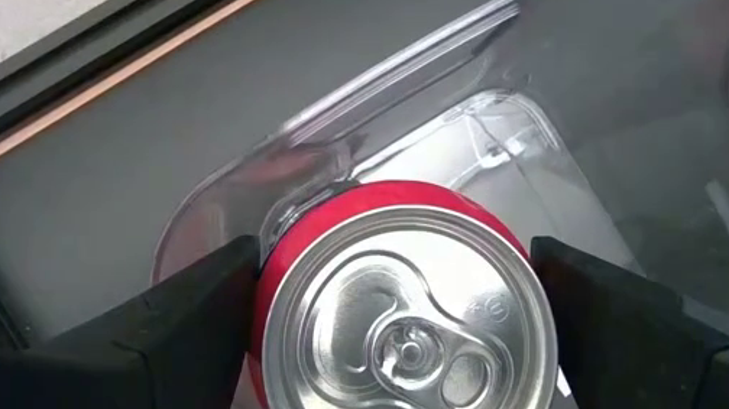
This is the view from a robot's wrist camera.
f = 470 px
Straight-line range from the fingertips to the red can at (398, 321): 1.1 in.
